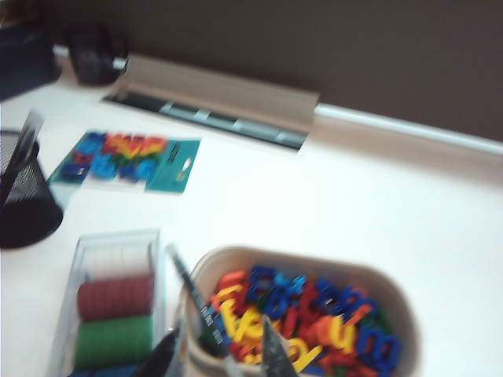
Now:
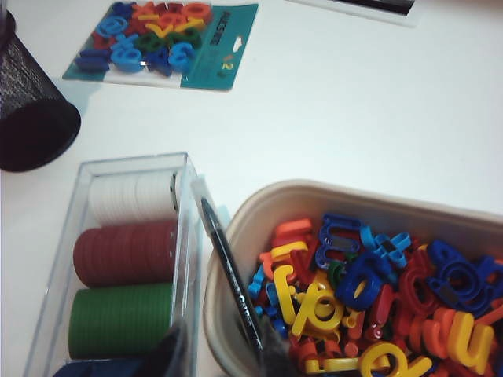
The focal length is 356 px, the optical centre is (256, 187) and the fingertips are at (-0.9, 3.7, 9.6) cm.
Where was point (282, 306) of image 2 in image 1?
[226, 328]
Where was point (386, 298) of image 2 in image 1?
[292, 313]
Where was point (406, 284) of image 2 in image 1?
[303, 302]
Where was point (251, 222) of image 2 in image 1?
[204, 273]
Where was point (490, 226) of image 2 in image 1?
[347, 268]
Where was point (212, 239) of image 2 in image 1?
[183, 278]
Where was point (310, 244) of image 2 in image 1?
[244, 286]
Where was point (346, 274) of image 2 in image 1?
[267, 301]
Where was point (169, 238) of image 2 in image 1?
[148, 285]
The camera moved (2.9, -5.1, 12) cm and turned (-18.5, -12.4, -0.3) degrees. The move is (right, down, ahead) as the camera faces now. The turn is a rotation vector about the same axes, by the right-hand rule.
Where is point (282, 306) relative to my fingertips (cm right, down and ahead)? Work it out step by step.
Match in image 1: (226, 328)
Lens distortion: small
Corrected for the turn = (226, 328) rotated by (18.5, 12.4, 0.3) degrees = (303, 206)
Parallax in y = 206 - 306 = -100 px
Pixels from centre = 206 - 187 = 19 px
Depth = (focal length × move down - pixels from centre × move ahead) / parallax = (356 × (-5.1) - 19 × 12) / (-100) = (-1815.6 - 228) / (-100) = -2043.6 / (-100) = 20.4 cm
Right of the camera = (x - centre x) × depth / focal length = (282 - 256) × 20.4 / 356 = 1.5 cm
Down from the camera = (y - centre y) × depth / focal length = (306 - 187) × 20.4 / 356 = 6.8 cm
From the fingertips = (right, down, depth) - fingertips = (1.5, 6.8, 20.4) - (-0.9, 3.7, 9.6) = (2.4, 3.1, 10.8) cm
Between the fingers? no
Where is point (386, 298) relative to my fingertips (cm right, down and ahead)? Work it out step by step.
Match in image 1: (292, 313)
Lens distortion: small
Corrected for the turn = (292, 313) rotated by (18.5, 12.4, 0.3) degrees = (369, 196)
Parallax in y = 196 - 298 = -102 px
Pixels from centre = 196 - 187 = 9 px
Depth = (focal length × move down - pixels from centre × move ahead) / parallax = (356 × (-5.1) - 9 × 12) / (-102) = (-1815.6 - 108) / (-102) = -1923.6 / (-102) = 18.9 cm
Right of the camera = (x - centre x) × depth / focal length = (386 - 256) × 18.9 / 356 = 6.9 cm
Down from the camera = (y - centre y) × depth / focal length = (298 - 187) × 18.9 / 356 = 5.9 cm
From the fingertips = (right, down, depth) - fingertips = (6.9, 5.9, 18.9) - (-0.9, 3.7, 9.6) = (7.8, 2.2, 9.3) cm
Between the fingers? no
